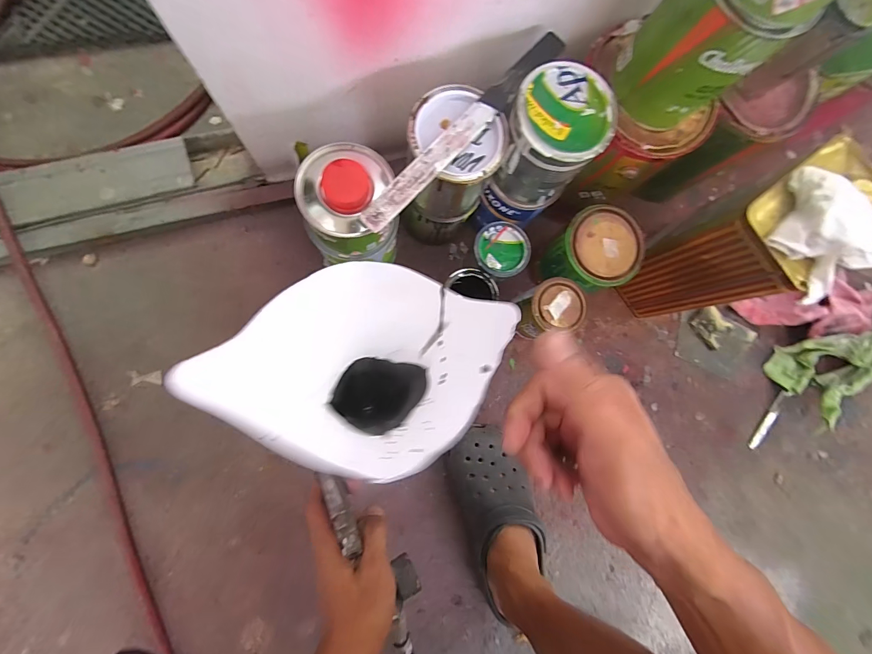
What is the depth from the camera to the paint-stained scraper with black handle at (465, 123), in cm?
37.5
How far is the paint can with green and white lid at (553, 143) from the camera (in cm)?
43.5
